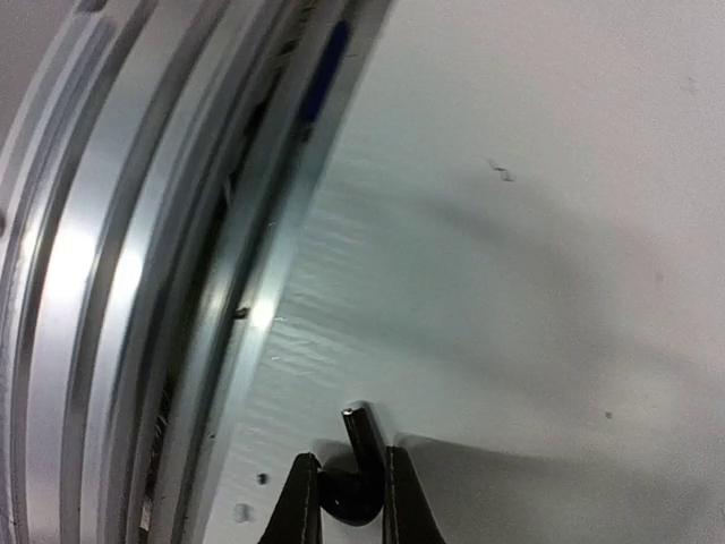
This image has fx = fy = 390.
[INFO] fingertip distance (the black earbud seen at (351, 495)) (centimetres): 0.7
